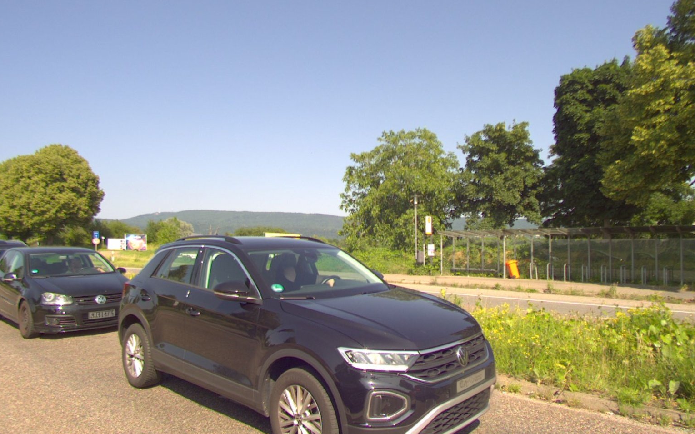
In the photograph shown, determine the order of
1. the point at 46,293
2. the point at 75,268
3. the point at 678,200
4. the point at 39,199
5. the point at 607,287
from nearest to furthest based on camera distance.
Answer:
the point at 46,293 → the point at 75,268 → the point at 607,287 → the point at 678,200 → the point at 39,199

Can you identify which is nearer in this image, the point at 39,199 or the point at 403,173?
the point at 403,173

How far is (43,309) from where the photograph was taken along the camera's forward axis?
7.06 meters

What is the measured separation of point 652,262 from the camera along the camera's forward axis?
963 inches

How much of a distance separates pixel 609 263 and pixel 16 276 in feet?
89.2

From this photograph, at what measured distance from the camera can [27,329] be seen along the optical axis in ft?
23.5

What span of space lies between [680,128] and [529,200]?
10.5 metres

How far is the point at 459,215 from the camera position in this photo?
106 feet

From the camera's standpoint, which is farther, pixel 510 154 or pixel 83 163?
pixel 83 163

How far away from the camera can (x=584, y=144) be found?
1058 inches

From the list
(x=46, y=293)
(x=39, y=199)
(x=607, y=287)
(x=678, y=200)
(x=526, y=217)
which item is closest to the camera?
(x=46, y=293)

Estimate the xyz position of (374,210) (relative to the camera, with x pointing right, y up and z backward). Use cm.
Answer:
(196, 44, -3223)

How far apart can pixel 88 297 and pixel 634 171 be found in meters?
20.7

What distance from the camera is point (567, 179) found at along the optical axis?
2907 centimetres

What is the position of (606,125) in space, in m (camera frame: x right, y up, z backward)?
(13.02, 4.45, -22.75)

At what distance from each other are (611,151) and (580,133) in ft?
15.2

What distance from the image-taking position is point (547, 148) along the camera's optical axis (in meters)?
34.6

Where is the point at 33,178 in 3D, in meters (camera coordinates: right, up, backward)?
(-45.45, 5.41, -66.63)

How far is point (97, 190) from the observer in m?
72.6

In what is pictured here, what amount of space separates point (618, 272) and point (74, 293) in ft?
74.6

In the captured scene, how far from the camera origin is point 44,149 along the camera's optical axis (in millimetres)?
71742

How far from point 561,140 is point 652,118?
7.62 metres
